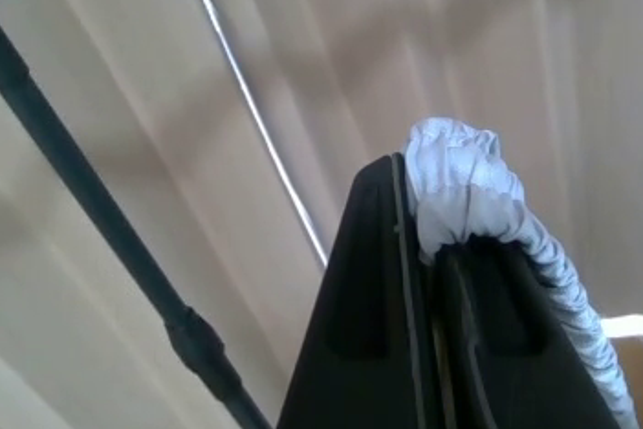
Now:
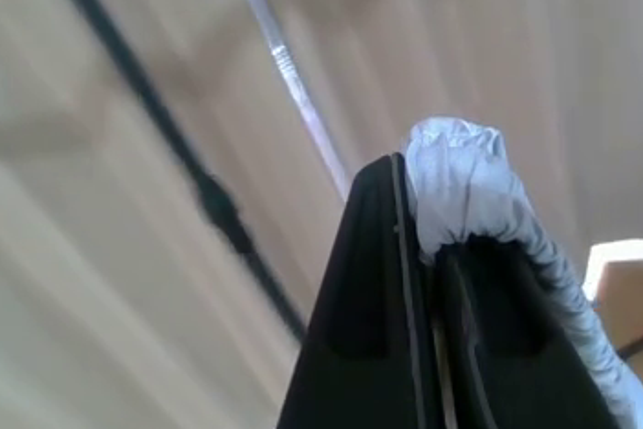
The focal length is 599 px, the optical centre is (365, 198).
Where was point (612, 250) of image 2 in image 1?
[613, 326]
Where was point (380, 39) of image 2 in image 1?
[378, 114]
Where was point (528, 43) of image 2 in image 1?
[537, 115]
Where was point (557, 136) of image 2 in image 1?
[563, 213]
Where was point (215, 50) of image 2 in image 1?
[187, 129]
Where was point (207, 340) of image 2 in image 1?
out of view
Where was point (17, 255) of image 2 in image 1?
out of view
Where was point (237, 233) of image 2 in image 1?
[220, 375]
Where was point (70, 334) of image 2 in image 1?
out of view
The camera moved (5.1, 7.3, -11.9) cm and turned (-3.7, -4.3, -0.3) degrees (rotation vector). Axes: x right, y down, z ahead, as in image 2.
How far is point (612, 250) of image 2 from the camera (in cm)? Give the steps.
Match in image 1: (613, 326)
Lens distortion: small
Corrected for the turn = (613, 326) rotated by (3.7, 4.3, 0.3) degrees = (663, 291)
Shift in x = 663 - 612 = 51 px
Pixels from centre = 663 - 365 = 298 px
Depth = (focal length × move right - pixels from centre × move ahead) / shift = (599 × 5.1 - 298 × (-11.9)) / 51 = (3054.9 - (-3546.2)) / 51 = 6601.1 / 51 = 129.4 cm
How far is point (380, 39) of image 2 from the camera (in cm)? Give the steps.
Match in image 1: (378, 114)
Lens distortion: small
Corrected for the turn = (378, 114) rotated by (3.7, 4.3, 0.3) degrees = (424, 74)
Shift in x = 424 - 380 = 44 px
Pixels from centre = 424 - 365 = 59 px
Depth = (focal length × move right - pixels from centre × move ahead) / shift = (599 × 5.1 - 59 × (-11.9)) / 44 = (3054.9 - (-702.1)) / 44 = 3757 / 44 = 85.4 cm
